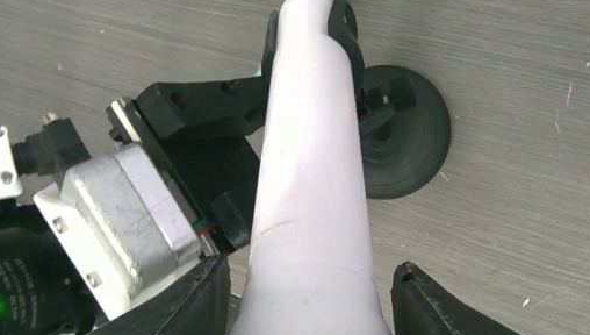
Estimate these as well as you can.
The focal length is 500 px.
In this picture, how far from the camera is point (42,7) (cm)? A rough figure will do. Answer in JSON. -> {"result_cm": 57}
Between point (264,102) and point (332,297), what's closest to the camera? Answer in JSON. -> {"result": "point (332,297)"}
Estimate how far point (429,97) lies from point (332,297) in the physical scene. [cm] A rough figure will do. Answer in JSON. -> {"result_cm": 33}
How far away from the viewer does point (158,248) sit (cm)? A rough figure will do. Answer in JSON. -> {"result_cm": 16}
